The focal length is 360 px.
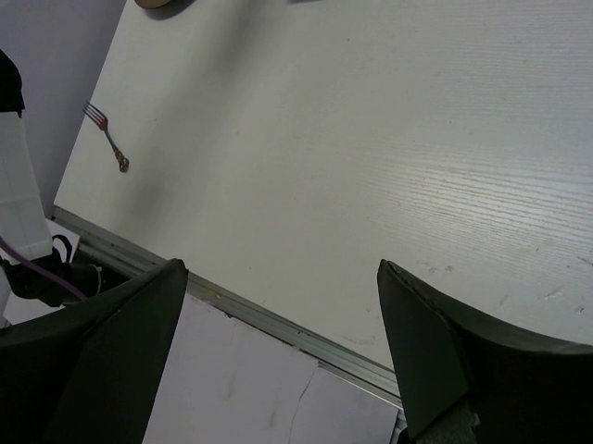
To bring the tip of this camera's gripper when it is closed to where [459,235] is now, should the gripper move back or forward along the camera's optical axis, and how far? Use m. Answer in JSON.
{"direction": "forward", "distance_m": 0.181}

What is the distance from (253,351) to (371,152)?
0.262 metres

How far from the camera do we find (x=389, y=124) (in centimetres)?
38.8

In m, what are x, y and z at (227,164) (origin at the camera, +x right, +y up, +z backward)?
(-0.096, 0.088, -0.505)

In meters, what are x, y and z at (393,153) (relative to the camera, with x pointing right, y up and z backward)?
(0.101, 0.078, -0.380)

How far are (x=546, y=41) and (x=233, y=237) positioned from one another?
0.388 meters

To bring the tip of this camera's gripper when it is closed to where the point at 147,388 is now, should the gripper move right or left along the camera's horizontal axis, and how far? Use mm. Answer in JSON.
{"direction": "left", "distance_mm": 40}

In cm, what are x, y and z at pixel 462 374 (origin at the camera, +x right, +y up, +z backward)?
(3.5, -3.1, -7.6)

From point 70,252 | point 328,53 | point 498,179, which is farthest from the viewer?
point 70,252

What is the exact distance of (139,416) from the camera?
107 mm

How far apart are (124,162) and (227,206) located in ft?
0.905

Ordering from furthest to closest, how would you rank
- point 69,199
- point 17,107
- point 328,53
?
1. point 69,199
2. point 328,53
3. point 17,107

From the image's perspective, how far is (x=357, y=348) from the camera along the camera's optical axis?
35.9 centimetres

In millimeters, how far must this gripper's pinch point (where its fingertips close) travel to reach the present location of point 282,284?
274

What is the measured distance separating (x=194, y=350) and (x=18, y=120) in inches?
13.01

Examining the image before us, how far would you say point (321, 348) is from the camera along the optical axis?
1.241ft

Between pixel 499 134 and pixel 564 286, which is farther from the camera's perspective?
pixel 499 134

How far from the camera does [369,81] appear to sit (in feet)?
1.352

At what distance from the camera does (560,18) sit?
1.060ft

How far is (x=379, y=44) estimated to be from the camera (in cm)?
41.5

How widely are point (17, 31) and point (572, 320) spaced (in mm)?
950

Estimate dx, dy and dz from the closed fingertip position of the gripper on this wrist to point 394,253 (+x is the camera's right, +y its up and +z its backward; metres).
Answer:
(0.103, -0.010, -0.209)

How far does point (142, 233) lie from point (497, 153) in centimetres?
50.0

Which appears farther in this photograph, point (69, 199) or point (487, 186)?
point (69, 199)

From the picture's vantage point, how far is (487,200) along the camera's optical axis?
1.062 feet

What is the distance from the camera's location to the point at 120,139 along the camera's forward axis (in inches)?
26.24

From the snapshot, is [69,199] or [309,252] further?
[69,199]
